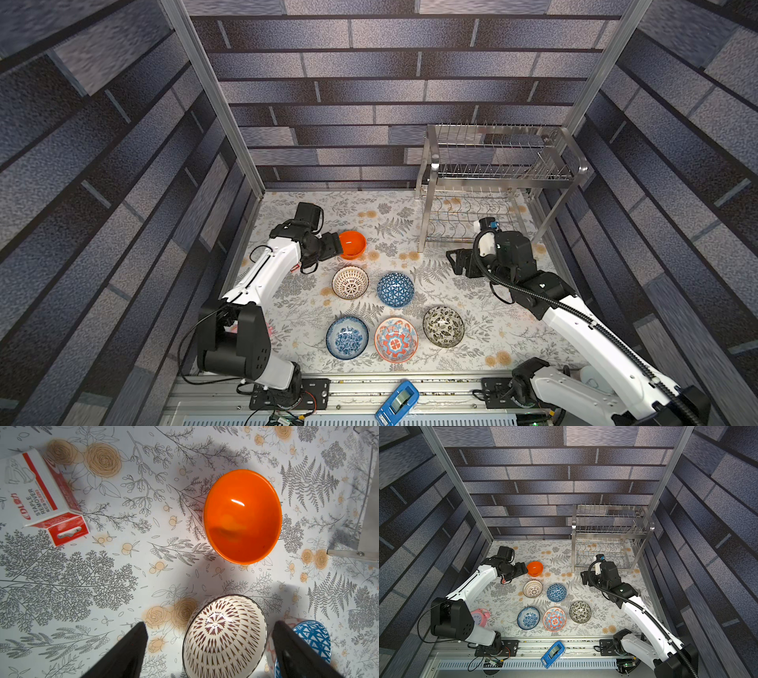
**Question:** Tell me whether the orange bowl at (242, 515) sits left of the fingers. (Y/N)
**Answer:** N

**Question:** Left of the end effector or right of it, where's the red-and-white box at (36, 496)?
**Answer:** left

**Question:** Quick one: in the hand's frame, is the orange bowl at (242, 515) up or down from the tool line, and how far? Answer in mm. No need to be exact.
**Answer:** up by 16

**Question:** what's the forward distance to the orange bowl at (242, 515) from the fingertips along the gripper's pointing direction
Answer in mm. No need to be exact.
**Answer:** 165

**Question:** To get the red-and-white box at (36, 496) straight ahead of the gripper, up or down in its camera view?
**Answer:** up

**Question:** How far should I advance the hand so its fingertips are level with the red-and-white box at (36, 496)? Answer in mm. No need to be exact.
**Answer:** 87

